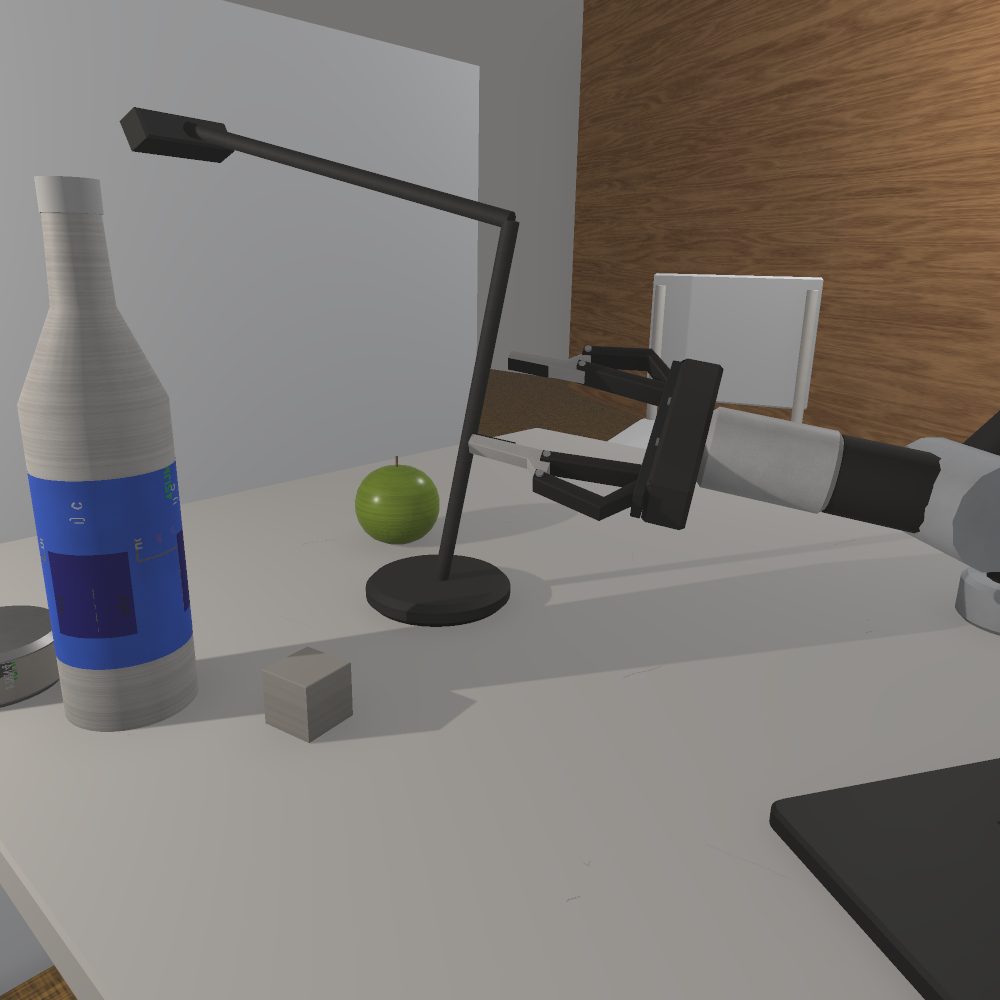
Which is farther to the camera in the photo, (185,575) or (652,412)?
(652,412)

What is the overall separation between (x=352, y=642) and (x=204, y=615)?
0.13 m

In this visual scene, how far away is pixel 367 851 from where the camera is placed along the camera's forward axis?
378 mm

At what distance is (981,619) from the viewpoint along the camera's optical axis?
0.61 meters

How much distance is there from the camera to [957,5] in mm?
2628

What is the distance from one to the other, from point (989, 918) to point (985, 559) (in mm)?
181

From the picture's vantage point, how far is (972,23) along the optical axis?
2585 millimetres

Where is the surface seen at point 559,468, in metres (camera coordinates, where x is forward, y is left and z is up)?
(0.481, -0.035, 0.019)

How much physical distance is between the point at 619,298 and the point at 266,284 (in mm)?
4006

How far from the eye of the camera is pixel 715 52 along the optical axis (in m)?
3.80

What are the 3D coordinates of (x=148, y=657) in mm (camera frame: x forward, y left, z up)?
(465, 202, -90)

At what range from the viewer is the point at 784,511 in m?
0.90

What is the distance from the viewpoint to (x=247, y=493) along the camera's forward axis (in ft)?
3.05

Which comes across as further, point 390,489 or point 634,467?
point 390,489

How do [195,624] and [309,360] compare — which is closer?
[195,624]

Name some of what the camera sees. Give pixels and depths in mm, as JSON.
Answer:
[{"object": "cube", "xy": [307, 693], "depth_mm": 451}]

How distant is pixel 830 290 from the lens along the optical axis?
3251mm

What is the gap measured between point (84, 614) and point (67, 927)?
0.17 m
